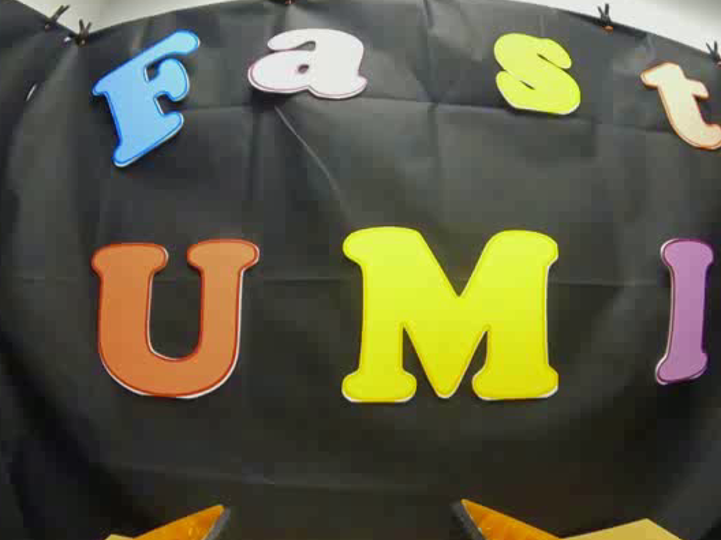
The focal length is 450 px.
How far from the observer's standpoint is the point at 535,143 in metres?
0.727

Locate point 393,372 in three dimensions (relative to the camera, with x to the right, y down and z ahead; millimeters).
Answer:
(51, 173, 630)

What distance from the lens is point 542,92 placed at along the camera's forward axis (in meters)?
0.759

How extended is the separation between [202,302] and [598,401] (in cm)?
68.4

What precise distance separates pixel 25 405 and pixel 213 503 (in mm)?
418

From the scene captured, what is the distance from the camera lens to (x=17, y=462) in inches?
22.22

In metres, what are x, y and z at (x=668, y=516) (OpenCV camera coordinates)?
(0.634, 0.524, 0.577)

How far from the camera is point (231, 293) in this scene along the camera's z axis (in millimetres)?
666

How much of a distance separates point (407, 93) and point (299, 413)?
660 millimetres

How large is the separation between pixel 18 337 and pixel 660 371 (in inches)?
45.52

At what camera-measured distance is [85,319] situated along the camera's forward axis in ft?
2.130

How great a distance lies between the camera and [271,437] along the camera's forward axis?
0.615m

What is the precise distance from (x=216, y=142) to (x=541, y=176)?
57.3 centimetres

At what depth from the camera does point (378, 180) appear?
700 millimetres

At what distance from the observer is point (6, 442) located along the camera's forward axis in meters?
0.564

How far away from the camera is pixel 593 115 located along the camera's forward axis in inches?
29.63

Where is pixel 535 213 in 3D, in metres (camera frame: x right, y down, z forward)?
(0.294, -0.116, 0.692)

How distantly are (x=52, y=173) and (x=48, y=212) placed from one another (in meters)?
0.096
